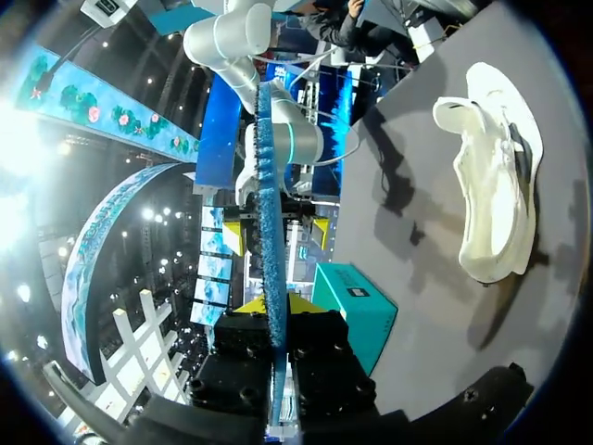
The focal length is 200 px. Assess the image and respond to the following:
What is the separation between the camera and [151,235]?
4707 millimetres

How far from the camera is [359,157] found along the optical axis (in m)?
0.741

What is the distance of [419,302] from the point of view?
0.318 meters

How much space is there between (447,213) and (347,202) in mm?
584

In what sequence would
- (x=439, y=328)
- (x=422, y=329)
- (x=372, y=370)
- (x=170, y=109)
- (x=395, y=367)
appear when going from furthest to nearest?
1. (x=170, y=109)
2. (x=372, y=370)
3. (x=395, y=367)
4. (x=422, y=329)
5. (x=439, y=328)

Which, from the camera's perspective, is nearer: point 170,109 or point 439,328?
point 439,328

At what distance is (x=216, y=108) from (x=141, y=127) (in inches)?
98.25

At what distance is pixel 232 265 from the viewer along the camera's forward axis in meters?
6.640

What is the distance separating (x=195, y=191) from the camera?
6154 mm

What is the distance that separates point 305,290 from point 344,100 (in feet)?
17.409

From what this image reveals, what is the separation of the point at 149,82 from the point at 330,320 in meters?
6.029

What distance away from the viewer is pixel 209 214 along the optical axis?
6.496 meters

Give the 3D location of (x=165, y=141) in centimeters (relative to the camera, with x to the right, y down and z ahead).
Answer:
(-316.4, -204.2, 392.9)

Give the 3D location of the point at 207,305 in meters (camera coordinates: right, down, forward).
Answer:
(-3.176, 3.179, 6.528)

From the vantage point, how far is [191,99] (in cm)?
490.2

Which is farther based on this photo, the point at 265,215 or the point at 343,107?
the point at 343,107

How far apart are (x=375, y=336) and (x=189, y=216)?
707.5cm

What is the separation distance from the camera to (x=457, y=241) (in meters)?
0.244

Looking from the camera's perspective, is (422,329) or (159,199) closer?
(422,329)

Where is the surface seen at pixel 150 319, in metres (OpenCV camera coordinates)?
(-3.924, 2.731, 3.960)

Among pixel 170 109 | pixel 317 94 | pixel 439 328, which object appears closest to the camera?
pixel 439 328

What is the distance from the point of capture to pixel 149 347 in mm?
3673

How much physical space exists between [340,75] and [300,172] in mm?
1514
